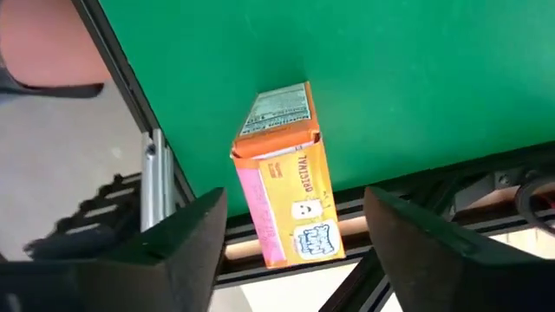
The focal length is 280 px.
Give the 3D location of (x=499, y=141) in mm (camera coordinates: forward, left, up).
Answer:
(226, -181, 12)

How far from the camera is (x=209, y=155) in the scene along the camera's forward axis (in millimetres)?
263

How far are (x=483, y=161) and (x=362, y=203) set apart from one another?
0.338 feet

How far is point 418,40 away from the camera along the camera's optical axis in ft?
0.67

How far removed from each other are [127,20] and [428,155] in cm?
27.2

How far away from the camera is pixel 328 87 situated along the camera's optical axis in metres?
0.23

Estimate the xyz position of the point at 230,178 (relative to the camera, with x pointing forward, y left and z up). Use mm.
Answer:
(270, 44, -21)

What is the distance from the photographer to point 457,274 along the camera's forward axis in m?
0.06

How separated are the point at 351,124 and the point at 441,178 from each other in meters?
0.09

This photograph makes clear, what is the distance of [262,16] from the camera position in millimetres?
212

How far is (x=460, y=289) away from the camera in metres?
0.06

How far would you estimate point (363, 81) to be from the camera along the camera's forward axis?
8.72 inches

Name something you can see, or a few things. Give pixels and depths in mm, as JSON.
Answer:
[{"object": "orange cereal box", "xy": [286, 195], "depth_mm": 127}]

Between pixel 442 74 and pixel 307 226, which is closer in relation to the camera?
pixel 307 226

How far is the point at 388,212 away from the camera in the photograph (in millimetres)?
89

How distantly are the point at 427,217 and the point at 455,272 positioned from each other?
0.02 m

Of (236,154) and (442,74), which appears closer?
(236,154)

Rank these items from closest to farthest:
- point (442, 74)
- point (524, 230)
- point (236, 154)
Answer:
point (236, 154)
point (442, 74)
point (524, 230)
